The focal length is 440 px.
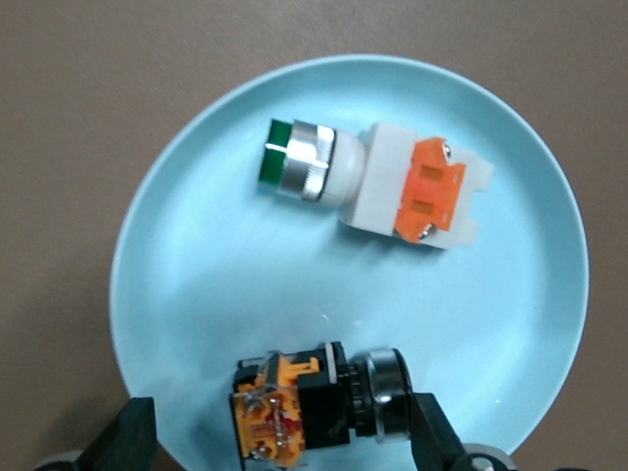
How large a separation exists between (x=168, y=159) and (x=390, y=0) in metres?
0.10

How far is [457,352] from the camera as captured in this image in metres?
0.19

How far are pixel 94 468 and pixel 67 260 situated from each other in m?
0.08

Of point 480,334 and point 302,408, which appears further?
point 480,334

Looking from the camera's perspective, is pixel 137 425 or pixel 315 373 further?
pixel 315 373

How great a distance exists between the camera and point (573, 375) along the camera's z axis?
203 mm

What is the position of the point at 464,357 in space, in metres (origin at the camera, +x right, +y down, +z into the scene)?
(0.066, 0.053, 0.191)

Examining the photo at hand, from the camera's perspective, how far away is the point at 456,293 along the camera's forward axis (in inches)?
7.33

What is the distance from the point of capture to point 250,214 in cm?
17.0

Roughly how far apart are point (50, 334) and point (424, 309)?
0.495ft

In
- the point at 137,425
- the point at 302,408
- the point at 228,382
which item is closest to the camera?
the point at 137,425

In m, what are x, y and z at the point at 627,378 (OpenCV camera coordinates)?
(0.150, 0.068, 0.207)

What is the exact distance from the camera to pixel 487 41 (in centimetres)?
17.3

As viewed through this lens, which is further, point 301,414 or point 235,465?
point 235,465

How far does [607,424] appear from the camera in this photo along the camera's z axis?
0.21 m

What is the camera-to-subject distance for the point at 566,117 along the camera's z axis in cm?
18.2

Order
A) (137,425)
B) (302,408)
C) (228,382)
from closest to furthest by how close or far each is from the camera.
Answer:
(137,425) < (302,408) < (228,382)

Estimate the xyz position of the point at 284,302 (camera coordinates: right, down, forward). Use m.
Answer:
(-0.012, 0.027, 0.178)

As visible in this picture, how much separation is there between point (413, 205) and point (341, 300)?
0.177 ft

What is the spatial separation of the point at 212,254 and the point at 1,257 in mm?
77

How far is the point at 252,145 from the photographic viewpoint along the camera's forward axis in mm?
164

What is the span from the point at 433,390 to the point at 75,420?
0.15m

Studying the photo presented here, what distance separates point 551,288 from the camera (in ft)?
0.60
